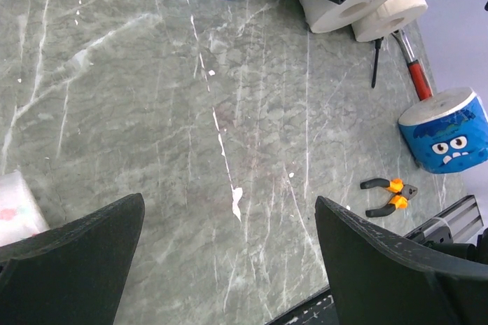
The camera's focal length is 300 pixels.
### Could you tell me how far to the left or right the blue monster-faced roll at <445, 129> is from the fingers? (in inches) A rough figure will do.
right: 12

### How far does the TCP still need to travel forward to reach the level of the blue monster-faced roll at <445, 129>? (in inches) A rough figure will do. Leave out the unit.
10

